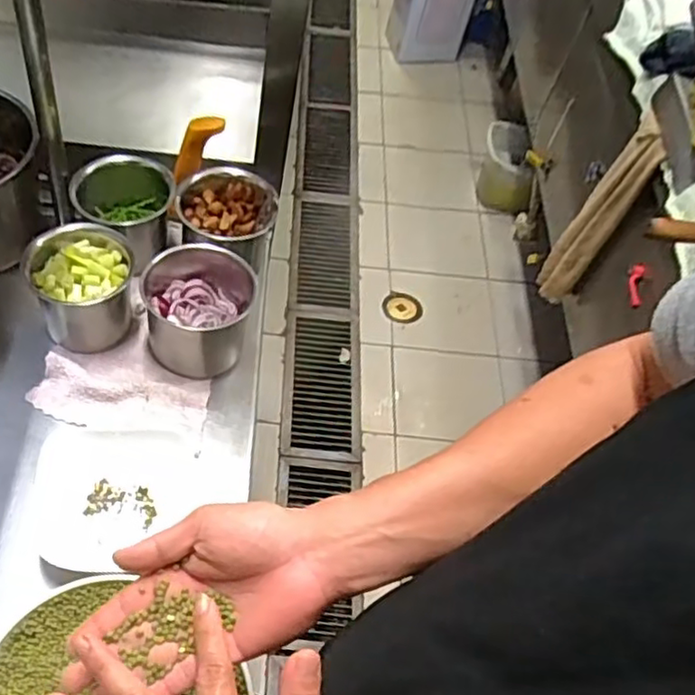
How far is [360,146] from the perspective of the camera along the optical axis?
101.61 inches

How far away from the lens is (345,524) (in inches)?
14.94

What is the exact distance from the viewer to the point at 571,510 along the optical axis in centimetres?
27.4

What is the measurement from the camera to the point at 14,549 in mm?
551

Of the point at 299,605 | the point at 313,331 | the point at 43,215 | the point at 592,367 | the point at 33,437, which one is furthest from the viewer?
the point at 313,331

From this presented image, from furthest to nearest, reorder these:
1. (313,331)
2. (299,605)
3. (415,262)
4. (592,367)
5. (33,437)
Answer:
1. (415,262)
2. (313,331)
3. (33,437)
4. (592,367)
5. (299,605)

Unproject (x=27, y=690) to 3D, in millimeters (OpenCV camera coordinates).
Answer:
(-256, 274, 445)

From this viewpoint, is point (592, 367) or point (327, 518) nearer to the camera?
point (327, 518)

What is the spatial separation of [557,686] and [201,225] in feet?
2.23

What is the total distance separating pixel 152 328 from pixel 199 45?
0.56m

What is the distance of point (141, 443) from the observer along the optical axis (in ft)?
2.08

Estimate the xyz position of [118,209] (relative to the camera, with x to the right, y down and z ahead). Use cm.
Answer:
(-28.9, -16.7, 83.1)

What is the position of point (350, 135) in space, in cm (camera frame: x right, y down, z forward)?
(-3.0, -72.2, 264.0)

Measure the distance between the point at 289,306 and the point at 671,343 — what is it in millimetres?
1665

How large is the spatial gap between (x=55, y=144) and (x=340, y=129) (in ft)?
6.43

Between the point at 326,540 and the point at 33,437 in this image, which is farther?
the point at 33,437

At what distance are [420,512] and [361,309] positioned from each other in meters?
1.70

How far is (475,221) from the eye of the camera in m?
2.42

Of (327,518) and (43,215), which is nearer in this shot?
(327,518)

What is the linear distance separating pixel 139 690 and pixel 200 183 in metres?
0.62

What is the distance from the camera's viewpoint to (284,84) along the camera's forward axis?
973 mm

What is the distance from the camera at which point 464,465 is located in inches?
16.06

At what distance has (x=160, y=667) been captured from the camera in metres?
0.34
